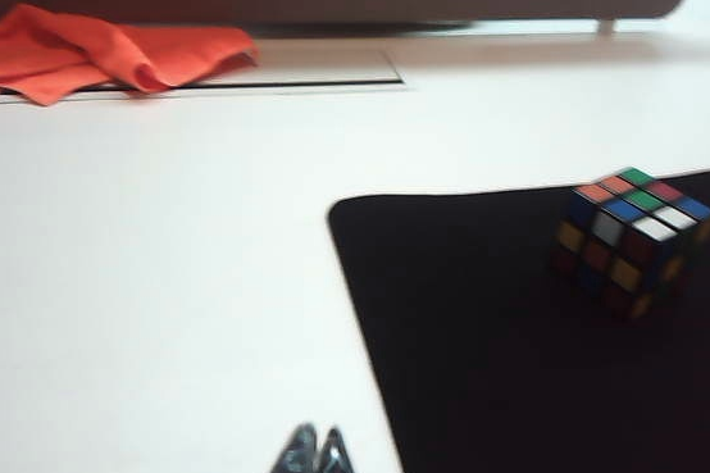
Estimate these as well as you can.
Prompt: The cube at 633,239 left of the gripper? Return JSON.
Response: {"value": false}

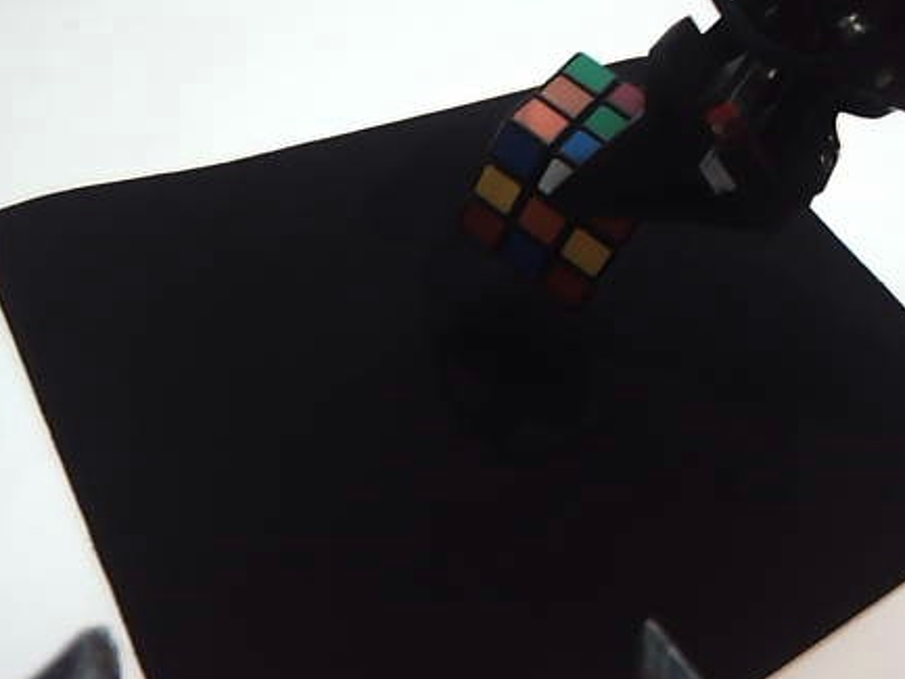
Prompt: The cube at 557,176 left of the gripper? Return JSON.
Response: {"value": false}

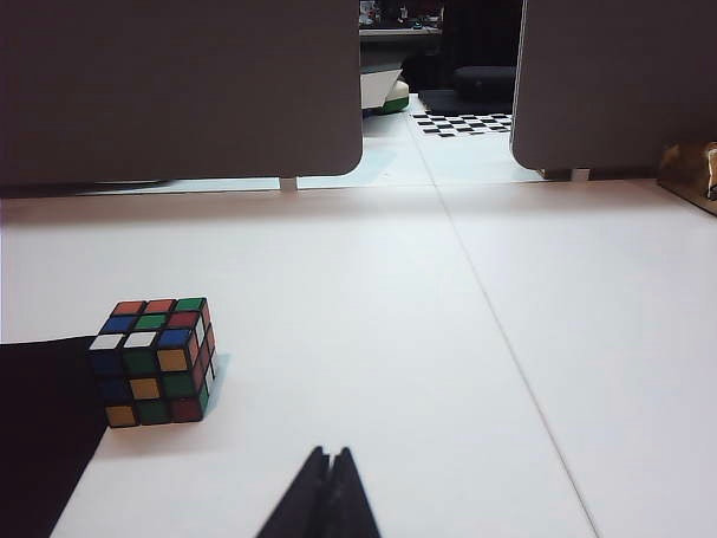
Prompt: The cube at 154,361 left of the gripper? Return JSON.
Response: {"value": true}

